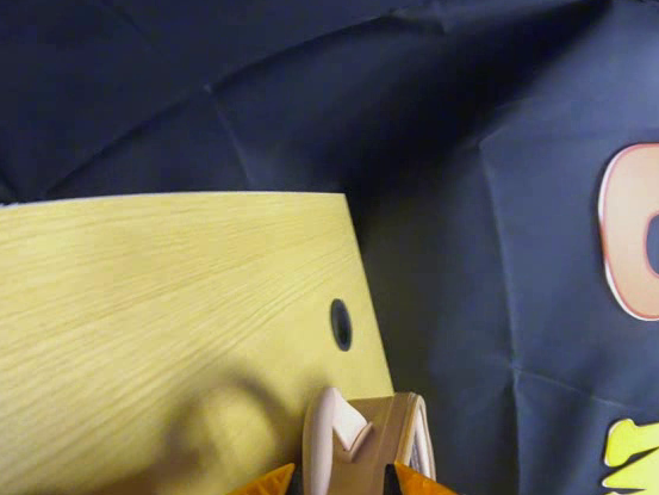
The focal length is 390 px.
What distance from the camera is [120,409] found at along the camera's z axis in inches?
3.86

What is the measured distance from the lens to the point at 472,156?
0.40 metres

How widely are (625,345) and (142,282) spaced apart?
0.51 meters

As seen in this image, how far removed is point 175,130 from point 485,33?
15.63 inches

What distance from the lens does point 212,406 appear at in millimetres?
142

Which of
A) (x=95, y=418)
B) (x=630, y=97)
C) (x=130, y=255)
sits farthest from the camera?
(x=630, y=97)

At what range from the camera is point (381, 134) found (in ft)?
1.40

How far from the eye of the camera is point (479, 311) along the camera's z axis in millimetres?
420

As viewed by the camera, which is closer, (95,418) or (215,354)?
(95,418)

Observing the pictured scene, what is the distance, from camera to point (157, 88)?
37.6cm

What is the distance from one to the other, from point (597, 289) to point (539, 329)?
0.09 m

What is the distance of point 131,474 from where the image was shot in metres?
0.09

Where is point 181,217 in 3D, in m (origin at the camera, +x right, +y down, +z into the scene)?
(-0.064, -0.016, 0.156)

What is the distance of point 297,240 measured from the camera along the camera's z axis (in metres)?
0.28

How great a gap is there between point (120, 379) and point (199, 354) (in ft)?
0.15

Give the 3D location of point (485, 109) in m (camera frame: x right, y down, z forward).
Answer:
(0.170, -0.185, 0.378)

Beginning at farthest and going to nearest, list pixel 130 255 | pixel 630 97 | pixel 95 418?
pixel 630 97, pixel 130 255, pixel 95 418

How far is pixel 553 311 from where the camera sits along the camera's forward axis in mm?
387

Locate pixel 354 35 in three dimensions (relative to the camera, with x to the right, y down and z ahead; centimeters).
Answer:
(2.1, -26.5, 35.1)

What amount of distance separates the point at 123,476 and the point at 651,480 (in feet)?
2.38

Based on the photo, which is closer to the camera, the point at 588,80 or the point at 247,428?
the point at 247,428

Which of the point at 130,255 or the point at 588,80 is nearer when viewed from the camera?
the point at 130,255

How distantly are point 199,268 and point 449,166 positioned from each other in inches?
13.21
